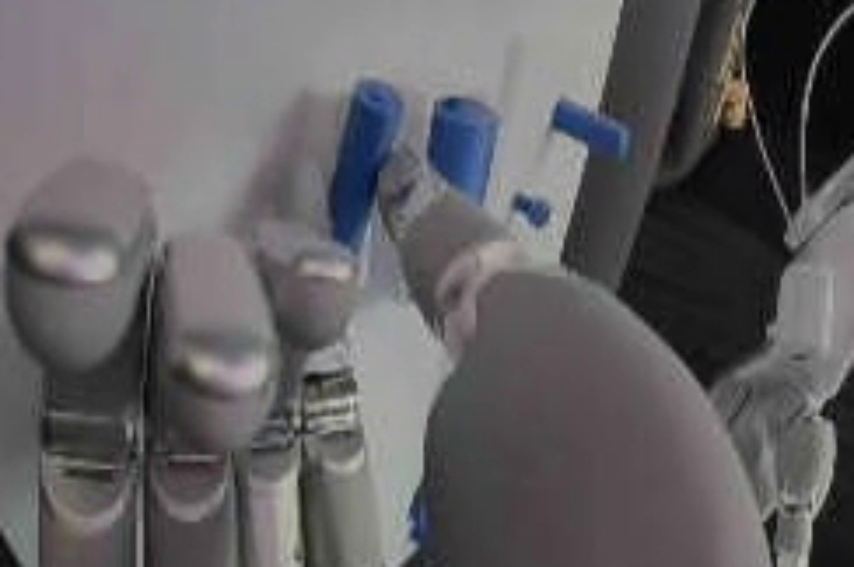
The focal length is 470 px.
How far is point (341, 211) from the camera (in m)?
0.140
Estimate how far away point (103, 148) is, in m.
0.093
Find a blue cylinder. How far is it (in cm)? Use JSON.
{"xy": [463, 134], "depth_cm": 13.7}
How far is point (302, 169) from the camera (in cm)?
13.8
